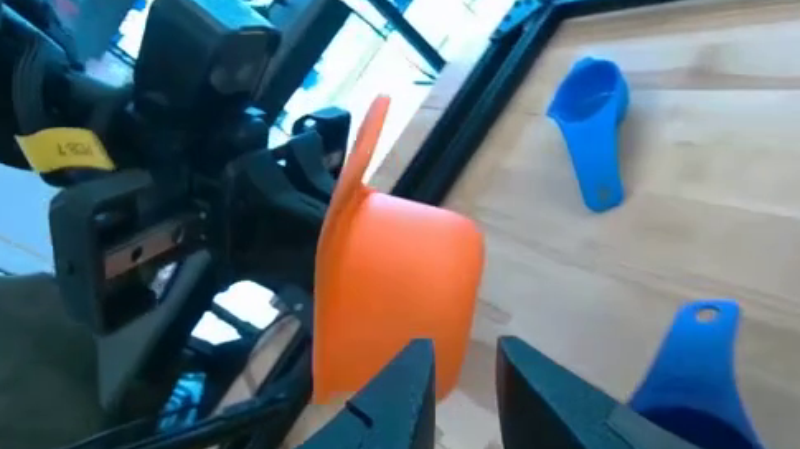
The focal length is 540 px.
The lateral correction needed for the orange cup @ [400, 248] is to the left.
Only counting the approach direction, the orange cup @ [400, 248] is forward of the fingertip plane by 6.7 centimeters.
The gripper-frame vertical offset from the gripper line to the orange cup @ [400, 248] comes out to 0.1 centimeters up.
